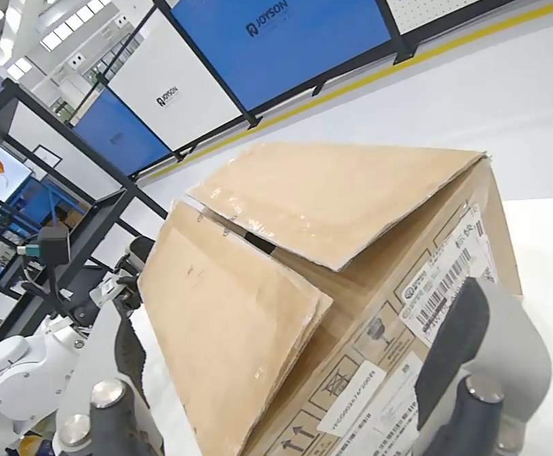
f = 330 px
Operator: Depth reading at the surface at 294,106? (Unit: m)
Robot: Close to 2.92 m.
Operator: From where this photo was taken, how far away is the surface at 461,35? (Unit: m)
Robot: The camera is 1.95 m from the surface at 461,35.
Operator: Between the surface at 503,101 and the surface at 294,57, which is further from where the shot was taken?
Robot: The surface at 294,57 sits farther back.
